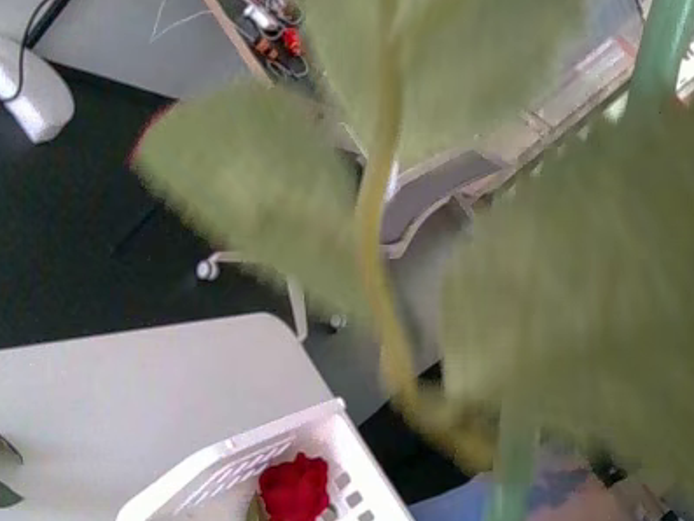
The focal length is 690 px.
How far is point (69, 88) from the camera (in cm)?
234.1
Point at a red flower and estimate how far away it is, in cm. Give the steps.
Position in the image: (291, 497)
Edges: (266, 508), (326, 482)
Size in the image = sqrt((326 - 266)^2 + (508 - 482)^2) = 65 px
True size: about 6.7 cm
Distance = focal length * true size / size in the image = 690 * 6.7 / 65 = 71.1 cm
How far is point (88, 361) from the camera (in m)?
0.72
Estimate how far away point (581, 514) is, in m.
3.56
